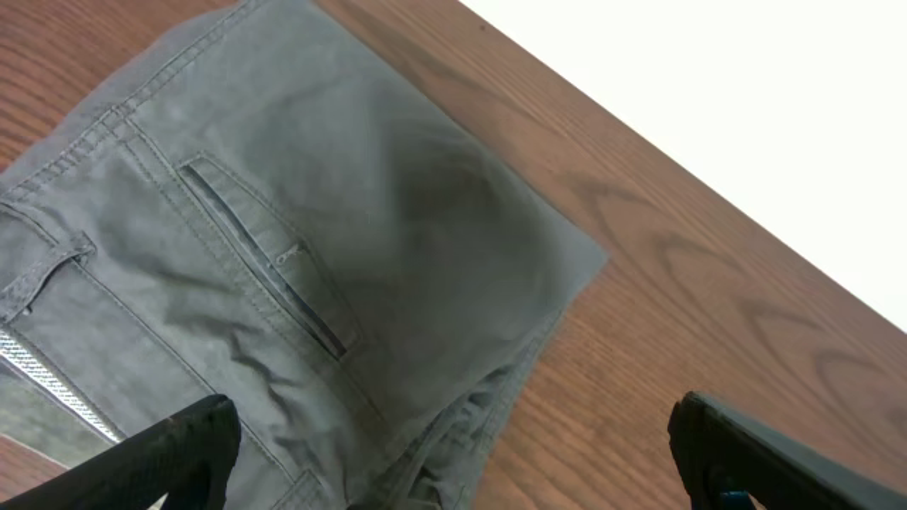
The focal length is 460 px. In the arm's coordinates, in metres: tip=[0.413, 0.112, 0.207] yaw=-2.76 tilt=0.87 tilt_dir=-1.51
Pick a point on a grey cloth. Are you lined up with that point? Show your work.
Grey cloth: at (278, 248)
Spot straight below the gripper: (343, 420)
Error right in the image ≈ -0.044 m
Error up in the image ≈ 0.088 m
Image right, in the arm's axes = (cos(yaw), sin(yaw)) = (cos(-2.76), sin(-2.76)) = (-0.928, -0.372)
Image up, in the arm's axes = (-sin(yaw), cos(yaw)) = (0.372, -0.928)
Move = error right · image right + error up · image up = -0.044 · (-0.928, -0.372) + 0.088 · (0.372, -0.928) = (0.074, -0.065) m
Target = tip + move = (0.413, 0.112) + (0.074, -0.065) = (0.487, 0.047) m
Length of the move = √(0.074² + (-0.065)²) = 0.098 m
Lined up (within 0.02 m)? 0.098 ≥ 0.02, so no
